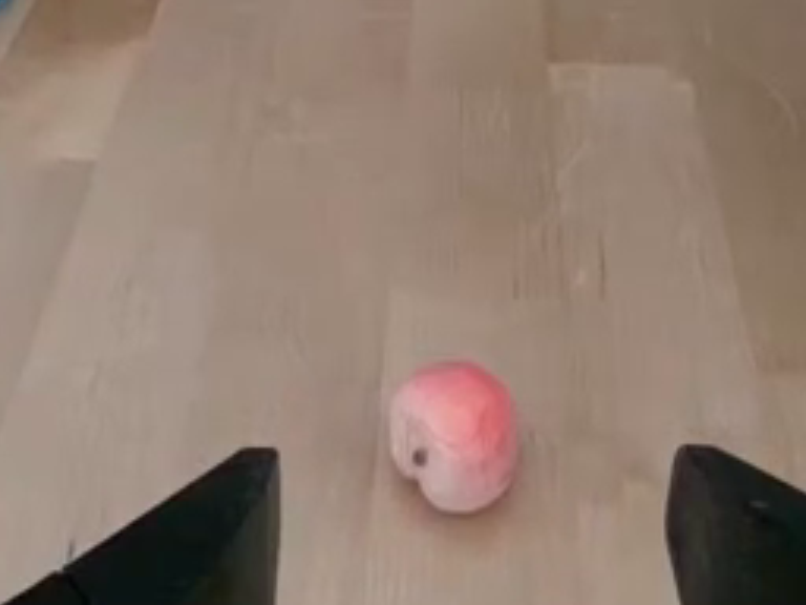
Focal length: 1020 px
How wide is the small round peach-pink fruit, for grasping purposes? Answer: 2.9 cm or so.
